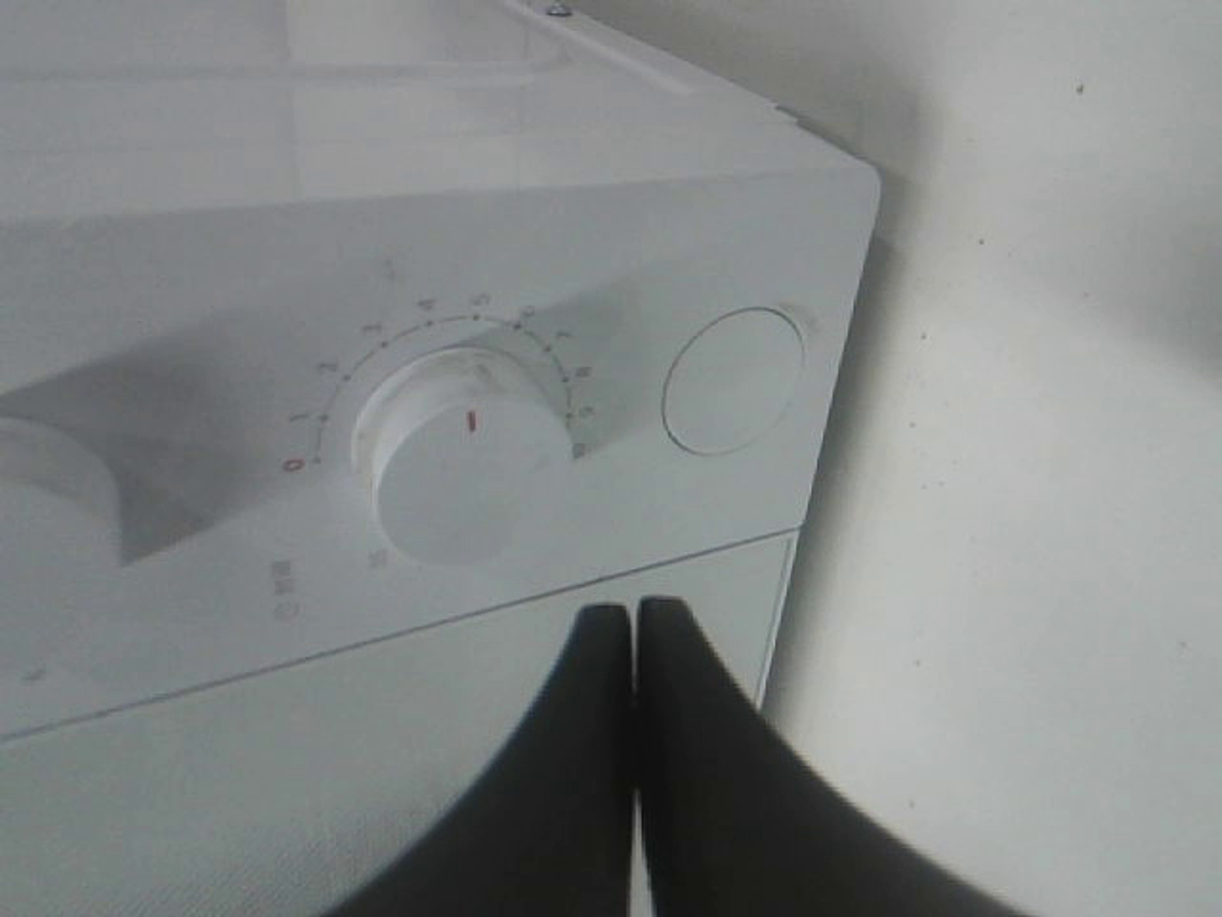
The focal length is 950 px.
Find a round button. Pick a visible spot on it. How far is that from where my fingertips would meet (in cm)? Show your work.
Where the fingertips would meet: at (614, 673), depth ≈ 12.0 cm
Round button: at (730, 379), depth ≈ 20.0 cm
Ahead = object depth − fingertip depth = 20.0 − 12.0 = 8.0 cm
Right of the fingertips ≈ 2.5 cm
Down from the fingertips ≈ -4.1 cm
Distance = √(ahead² + right² + down²) = √(8.0² + 2.5² + (-4.1)²) = 9.3 cm
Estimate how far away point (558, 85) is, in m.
0.237
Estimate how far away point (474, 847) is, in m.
0.066
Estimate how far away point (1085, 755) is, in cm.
17.5
